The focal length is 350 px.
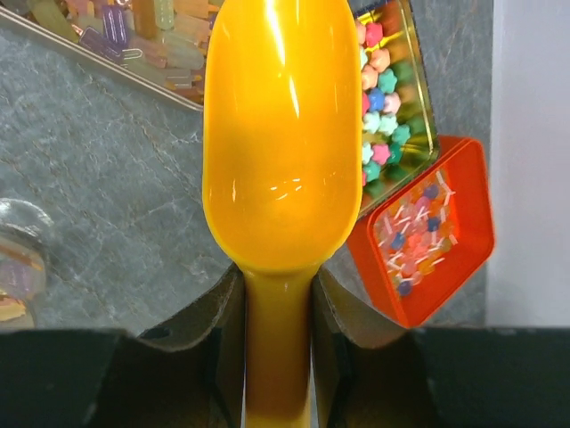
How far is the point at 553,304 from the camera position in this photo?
535 mm

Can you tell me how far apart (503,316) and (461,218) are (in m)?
0.261

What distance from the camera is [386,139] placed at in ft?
1.288

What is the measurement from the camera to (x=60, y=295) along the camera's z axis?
10.97 inches

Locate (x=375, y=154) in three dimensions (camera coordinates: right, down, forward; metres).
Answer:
(0.100, -0.066, 0.379)

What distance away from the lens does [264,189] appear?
124 millimetres

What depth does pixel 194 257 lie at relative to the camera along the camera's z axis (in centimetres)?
32.7

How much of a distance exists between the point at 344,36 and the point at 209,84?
0.166ft

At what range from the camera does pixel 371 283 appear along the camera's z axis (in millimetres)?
427

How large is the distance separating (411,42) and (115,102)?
27.5cm

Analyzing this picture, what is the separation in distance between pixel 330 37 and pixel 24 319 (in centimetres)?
30.0

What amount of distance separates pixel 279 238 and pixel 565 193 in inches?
20.29

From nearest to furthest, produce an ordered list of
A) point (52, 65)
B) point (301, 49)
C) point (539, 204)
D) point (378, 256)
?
point (301, 49) < point (52, 65) < point (378, 256) < point (539, 204)

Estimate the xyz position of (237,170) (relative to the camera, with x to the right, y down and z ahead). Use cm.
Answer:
(-1.6, -1.6, 12.4)

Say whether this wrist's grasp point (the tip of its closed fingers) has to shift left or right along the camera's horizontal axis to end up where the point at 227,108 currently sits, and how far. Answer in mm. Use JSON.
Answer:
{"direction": "left", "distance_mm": 18}

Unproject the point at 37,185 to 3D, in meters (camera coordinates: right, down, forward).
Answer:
(-0.180, -0.022, 0.253)

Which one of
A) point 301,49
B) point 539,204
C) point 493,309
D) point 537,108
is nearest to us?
point 301,49

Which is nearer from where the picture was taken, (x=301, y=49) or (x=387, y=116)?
(x=301, y=49)

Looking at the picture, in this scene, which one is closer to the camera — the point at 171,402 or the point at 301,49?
the point at 171,402

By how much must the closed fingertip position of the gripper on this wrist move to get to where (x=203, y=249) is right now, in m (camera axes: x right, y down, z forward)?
(-0.074, 0.012, 0.181)

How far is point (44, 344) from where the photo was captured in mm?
33

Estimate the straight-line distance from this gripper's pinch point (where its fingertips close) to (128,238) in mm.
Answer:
194

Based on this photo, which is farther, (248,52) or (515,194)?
(515,194)

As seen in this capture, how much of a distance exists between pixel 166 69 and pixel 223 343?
0.811 ft

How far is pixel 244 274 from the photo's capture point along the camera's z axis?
0.389 ft

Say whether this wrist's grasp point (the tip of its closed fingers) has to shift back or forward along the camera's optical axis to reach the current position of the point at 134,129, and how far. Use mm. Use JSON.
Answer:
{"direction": "forward", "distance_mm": 126}

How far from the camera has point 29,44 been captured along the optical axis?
9.08 inches
